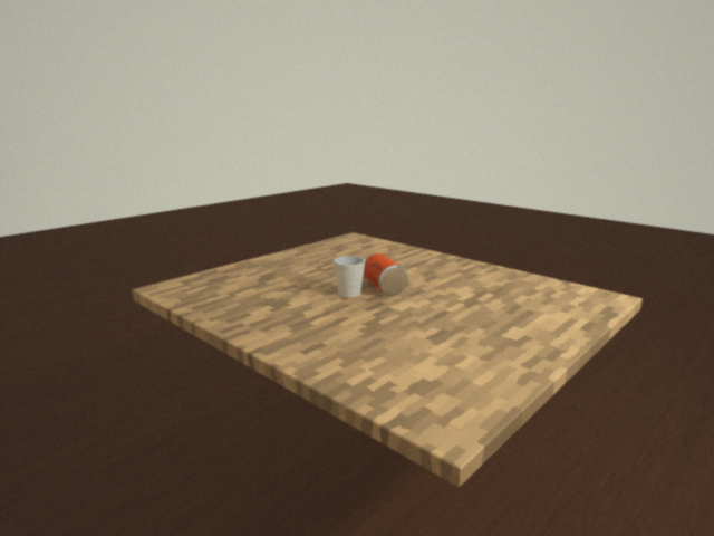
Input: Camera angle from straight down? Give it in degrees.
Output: about 72 degrees
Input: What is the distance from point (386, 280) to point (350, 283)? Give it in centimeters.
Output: about 8 centimeters
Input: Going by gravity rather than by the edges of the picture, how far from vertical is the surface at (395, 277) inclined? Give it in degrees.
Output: about 0 degrees
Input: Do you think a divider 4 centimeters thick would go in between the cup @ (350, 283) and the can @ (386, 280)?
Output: no
